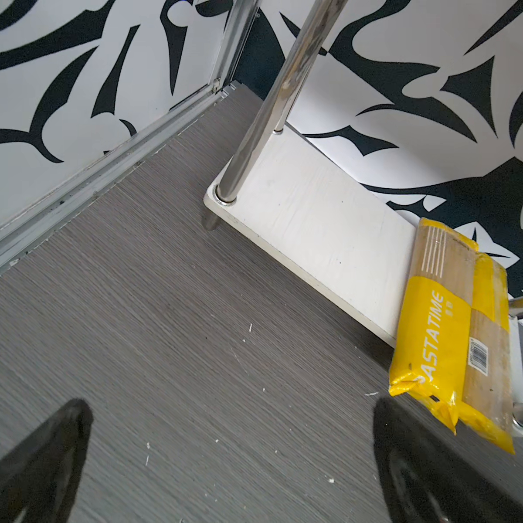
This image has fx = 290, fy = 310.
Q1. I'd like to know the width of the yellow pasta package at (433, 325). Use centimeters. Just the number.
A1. 8.6

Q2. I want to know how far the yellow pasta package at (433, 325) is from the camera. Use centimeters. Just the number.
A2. 34.7

